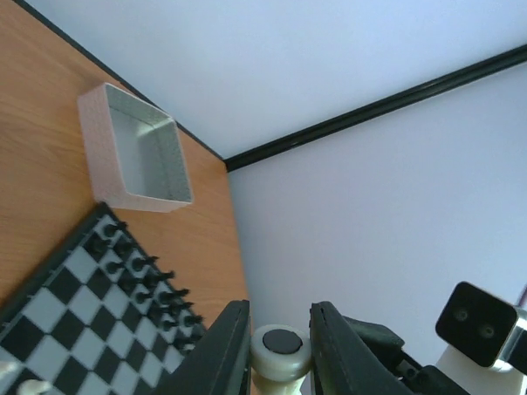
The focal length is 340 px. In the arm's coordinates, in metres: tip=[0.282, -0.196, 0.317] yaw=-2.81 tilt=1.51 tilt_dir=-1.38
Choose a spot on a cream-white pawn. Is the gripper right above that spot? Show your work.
Cream-white pawn: pixel (31, 388)
Going straight down, the gripper lands at: (281, 322)
Offset right in the picture ≈ 0.106 m (measured parallel to the ground, though from here the point appears left of the landing spot)
Offset up in the picture ≈ 0.088 m (measured parallel to the ground, though from here the point appears below the landing spot)
Picture right, in the arm's axes = (cos(yaw), sin(yaw)) = (cos(-2.81), sin(-2.81)) = (-0.946, -0.326)
Picture up, in the arm's axes = (-sin(yaw), cos(yaw)) = (0.326, -0.946)
Move = offset right × picture right + offset up × picture up = 0.106 × (-0.946, -0.326) + 0.088 × (0.326, -0.946) = (-0.072, -0.118) m
New position = tip + move = (0.282, -0.196) + (-0.072, -0.118) = (0.210, -0.314) m
Distance to move = √((-0.072)² + (-0.118)²) = 0.138 m
Lined up (within 0.02 m)? 0.138 ≥ 0.02, so no
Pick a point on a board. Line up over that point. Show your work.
Board: pixel (78, 331)
Going straight down, the gripper lands at: (281, 322)
Offset right in the picture ≈ 0.121 m (measured parallel to the ground, though from here the point appears left of the landing spot)
Offset up in the picture ≈ 0.154 m (measured parallel to the ground, though from here the point appears below the landing spot)
Picture right, in the arm's axes = (cos(yaw), sin(yaw)) = (cos(-2.81), sin(-2.81)) = (-0.946, -0.326)
Picture up, in the arm's axes = (-sin(yaw), cos(yaw)) = (0.326, -0.946)
Move = offset right × picture right + offset up × picture up = 0.121 × (-0.946, -0.326) + 0.154 × (0.326, -0.946) = (-0.064, -0.185) m
New position = tip + move = (0.282, -0.196) + (-0.064, -0.185) = (0.218, -0.381) m
Distance to move = √((-0.064)² + (-0.185)²) = 0.196 m
Lined up to begin with (within 0.02 m)? 0.196 ≥ 0.02, so no
